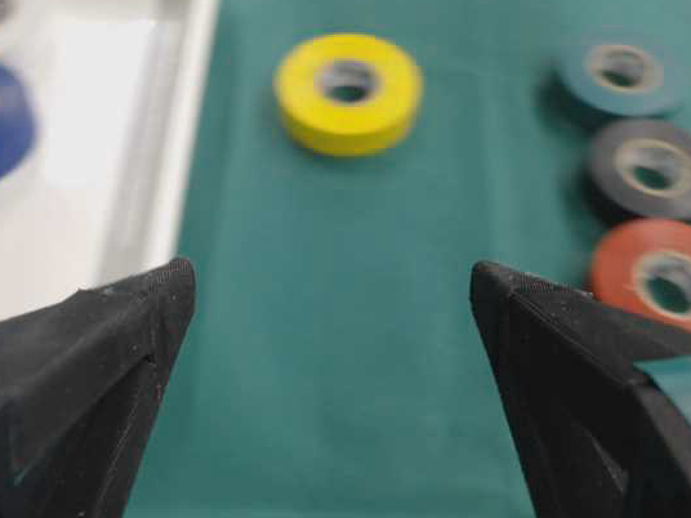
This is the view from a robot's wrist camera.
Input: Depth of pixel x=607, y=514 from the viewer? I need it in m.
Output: 0.121
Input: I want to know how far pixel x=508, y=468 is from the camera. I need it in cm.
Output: 35.4
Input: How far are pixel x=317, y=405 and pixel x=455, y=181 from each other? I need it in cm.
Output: 14.6
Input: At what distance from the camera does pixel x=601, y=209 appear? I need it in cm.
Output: 42.3
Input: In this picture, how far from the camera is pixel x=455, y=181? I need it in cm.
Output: 43.6
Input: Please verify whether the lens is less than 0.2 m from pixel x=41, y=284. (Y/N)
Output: N
